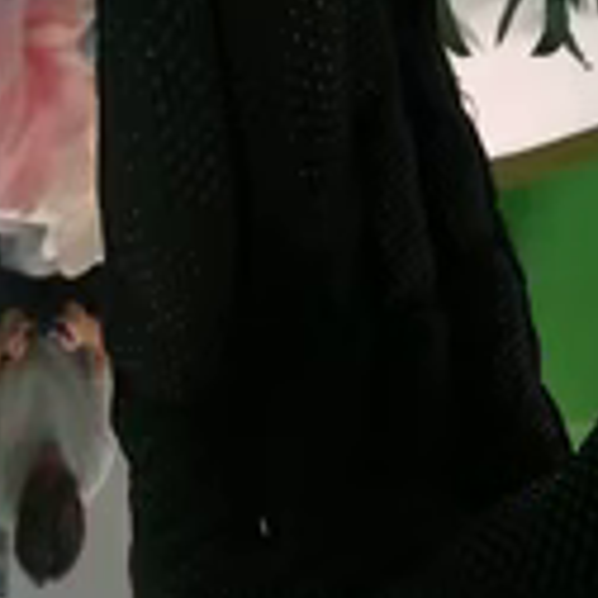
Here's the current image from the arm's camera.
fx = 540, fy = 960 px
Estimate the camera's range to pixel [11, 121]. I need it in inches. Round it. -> Around 5 inches.
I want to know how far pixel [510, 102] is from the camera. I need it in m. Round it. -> Around 0.21 metres.
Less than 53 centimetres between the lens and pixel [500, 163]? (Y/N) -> Y.
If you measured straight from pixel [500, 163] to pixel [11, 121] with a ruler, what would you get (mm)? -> Around 241 millimetres.
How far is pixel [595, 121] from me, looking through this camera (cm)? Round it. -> Around 25 centimetres.
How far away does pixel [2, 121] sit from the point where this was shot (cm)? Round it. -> Around 12 centimetres.
